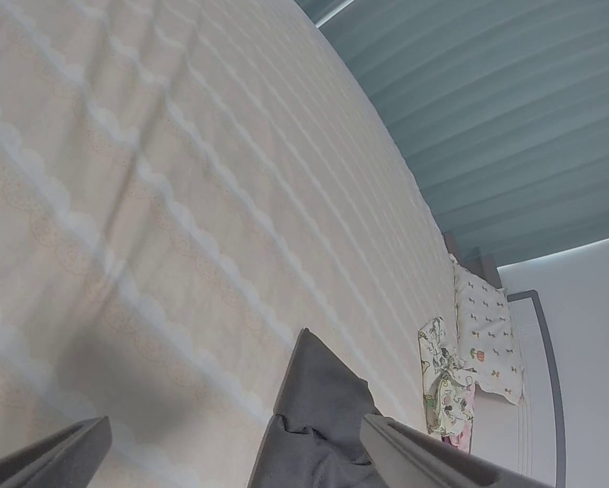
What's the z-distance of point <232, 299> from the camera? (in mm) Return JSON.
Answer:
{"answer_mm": 215}
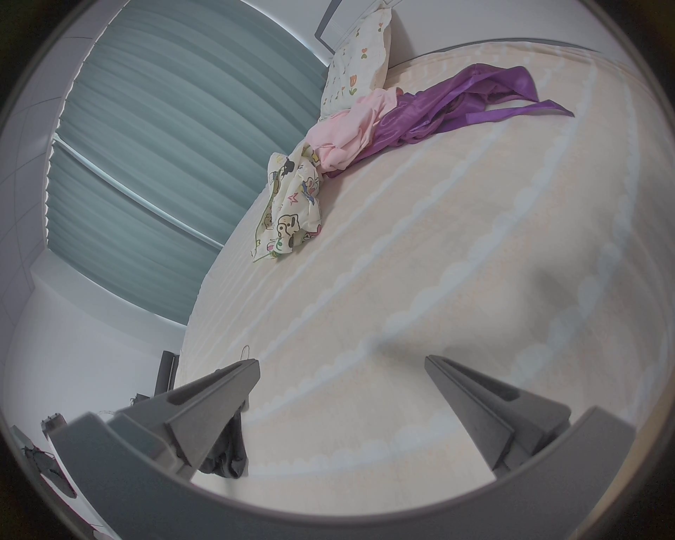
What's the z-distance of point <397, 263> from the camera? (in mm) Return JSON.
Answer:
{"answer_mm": 160}
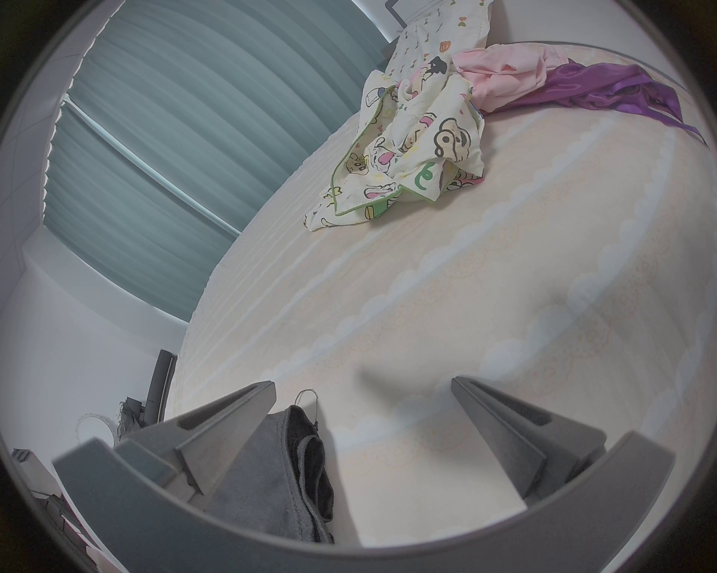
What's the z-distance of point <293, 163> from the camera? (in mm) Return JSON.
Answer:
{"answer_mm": 1185}
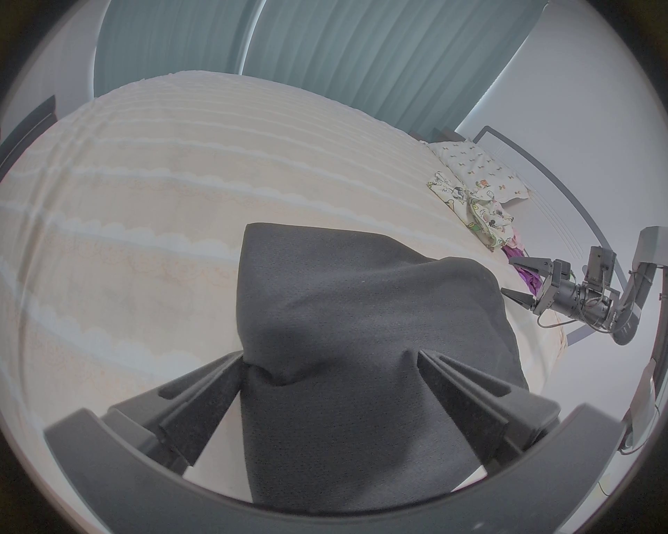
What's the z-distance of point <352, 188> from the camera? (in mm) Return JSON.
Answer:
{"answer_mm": 227}
